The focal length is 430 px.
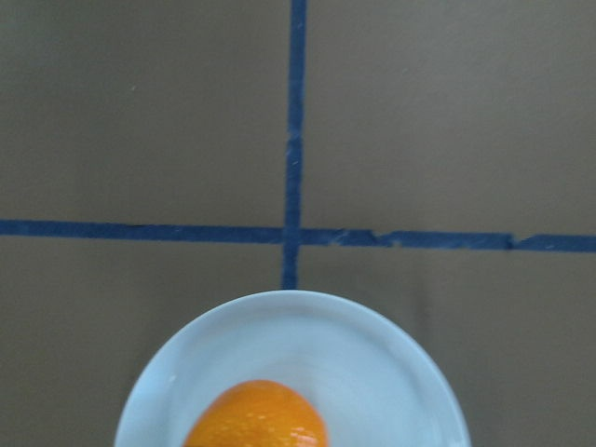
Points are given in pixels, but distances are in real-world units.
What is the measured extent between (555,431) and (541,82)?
0.200 metres

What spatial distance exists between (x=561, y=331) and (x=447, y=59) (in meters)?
0.172

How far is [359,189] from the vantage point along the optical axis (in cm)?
25.6

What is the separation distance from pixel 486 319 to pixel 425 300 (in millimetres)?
36

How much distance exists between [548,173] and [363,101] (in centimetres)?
11.6

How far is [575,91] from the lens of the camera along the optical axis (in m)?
0.254

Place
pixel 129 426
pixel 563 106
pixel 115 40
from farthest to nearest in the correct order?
pixel 115 40 → pixel 563 106 → pixel 129 426

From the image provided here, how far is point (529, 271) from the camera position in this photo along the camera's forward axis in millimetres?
245

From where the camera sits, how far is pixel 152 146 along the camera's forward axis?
26.8 centimetres

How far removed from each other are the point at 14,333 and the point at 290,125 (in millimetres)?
210

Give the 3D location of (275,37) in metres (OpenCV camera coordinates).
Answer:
(-0.015, -0.116, 0.270)

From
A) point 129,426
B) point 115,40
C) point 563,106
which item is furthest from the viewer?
point 115,40

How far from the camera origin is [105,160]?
26.9 cm

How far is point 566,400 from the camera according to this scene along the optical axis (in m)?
0.237

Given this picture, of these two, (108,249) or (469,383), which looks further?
(108,249)

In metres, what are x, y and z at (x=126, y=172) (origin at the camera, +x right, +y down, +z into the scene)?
(-0.107, -0.031, 0.267)

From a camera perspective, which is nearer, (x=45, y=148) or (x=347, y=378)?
(x=347, y=378)

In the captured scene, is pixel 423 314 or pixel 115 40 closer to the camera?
pixel 423 314

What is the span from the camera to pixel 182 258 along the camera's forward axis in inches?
10.19

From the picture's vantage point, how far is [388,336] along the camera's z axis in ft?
0.765

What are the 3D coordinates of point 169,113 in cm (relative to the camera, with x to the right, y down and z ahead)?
(-8.1, -6.8, 26.9)

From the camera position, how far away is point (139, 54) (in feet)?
0.900

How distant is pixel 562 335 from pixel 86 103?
0.317 metres
